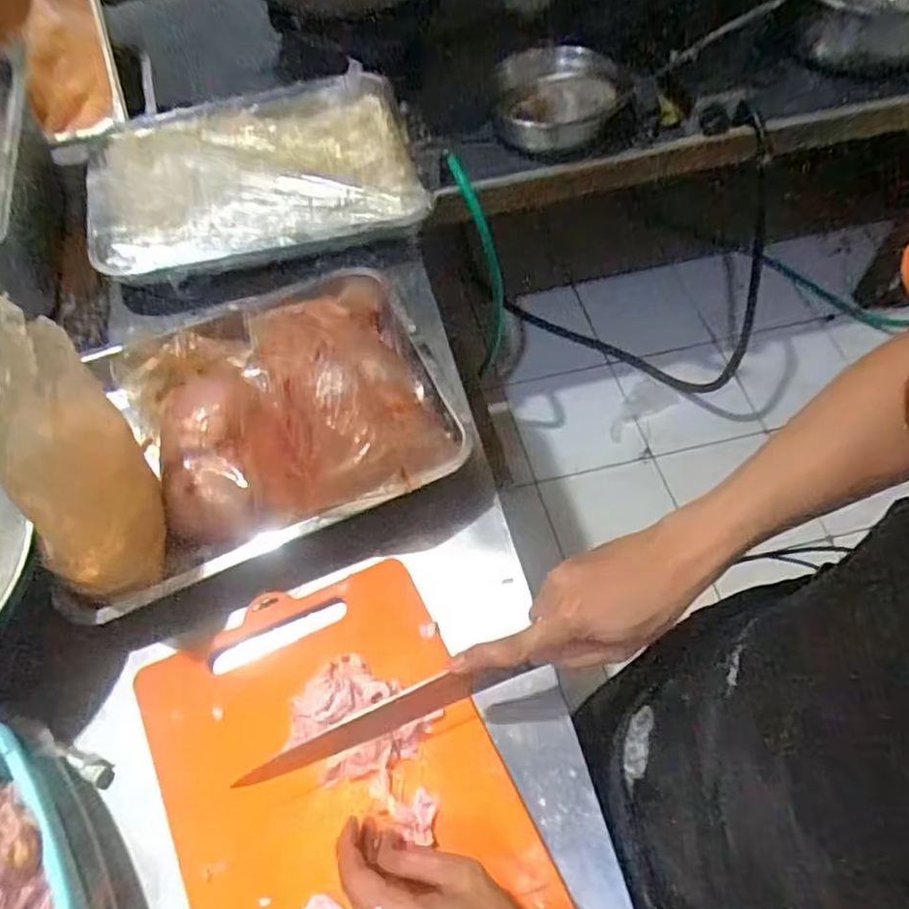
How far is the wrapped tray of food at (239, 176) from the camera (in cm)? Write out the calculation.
Edges: (86, 213), (412, 147)
Physical size: about 39.9 cm
Size in the image = sqrt((412 - 86)^2 + (213 - 147)^2) = 333 px
Focal length: about 640 px
Distance from the camera = focal length * physical size / size in the image = 640 * 39.9 / 333 = 76.7 cm
